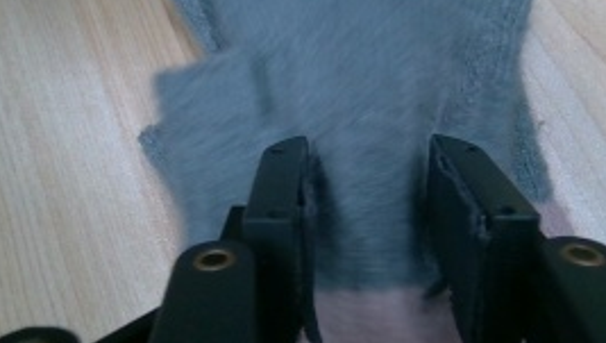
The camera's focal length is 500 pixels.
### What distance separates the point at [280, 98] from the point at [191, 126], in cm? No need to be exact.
A string stretched from the point at [280, 98] to the point at [191, 126] would measure 2 cm.

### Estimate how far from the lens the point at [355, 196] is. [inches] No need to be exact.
The estimated depth of the point at [355, 196] from the camera is 4 in.

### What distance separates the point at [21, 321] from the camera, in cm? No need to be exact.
The camera is separated from the point at [21, 321] by 14 cm.

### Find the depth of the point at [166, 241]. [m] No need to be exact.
The point at [166, 241] appears at a camera distance of 0.14 m.

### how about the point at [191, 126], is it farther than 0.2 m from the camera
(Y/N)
N

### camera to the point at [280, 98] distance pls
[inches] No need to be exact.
The z-distance from the camera to the point at [280, 98] is 5 in.

